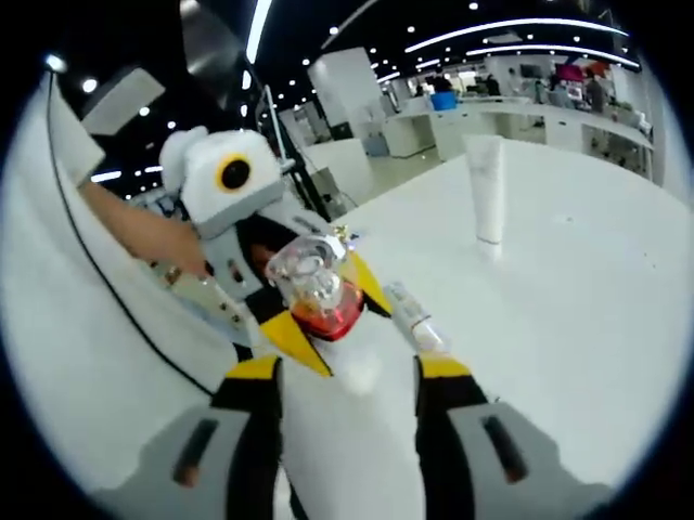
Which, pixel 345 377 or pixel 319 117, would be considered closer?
pixel 345 377

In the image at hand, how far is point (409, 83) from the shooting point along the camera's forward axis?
14.588ft

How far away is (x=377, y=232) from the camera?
1.587 ft

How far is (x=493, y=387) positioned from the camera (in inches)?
6.53

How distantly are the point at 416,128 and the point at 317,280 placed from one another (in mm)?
3920

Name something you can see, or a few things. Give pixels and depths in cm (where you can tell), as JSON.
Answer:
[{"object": "standing white tube", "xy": [485, 190], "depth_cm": 24.8}, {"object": "table", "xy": [586, 282]}, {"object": "small silver-and-clear bottle", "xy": [414, 320]}]

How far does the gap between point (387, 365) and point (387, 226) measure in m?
0.32

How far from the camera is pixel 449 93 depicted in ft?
6.98

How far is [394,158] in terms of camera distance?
3589 mm

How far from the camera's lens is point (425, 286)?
31.5 cm

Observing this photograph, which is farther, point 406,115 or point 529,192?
point 406,115

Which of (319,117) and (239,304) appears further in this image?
(319,117)

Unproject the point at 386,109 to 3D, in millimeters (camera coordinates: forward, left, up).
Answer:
(3259, -648, 2528)

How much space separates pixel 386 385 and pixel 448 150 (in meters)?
3.02

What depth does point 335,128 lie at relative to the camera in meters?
4.34

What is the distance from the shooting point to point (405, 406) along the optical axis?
0.625ft

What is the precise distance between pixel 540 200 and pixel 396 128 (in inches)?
133.86

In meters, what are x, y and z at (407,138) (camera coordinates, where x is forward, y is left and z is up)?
(3.219, -0.942, 1.927)
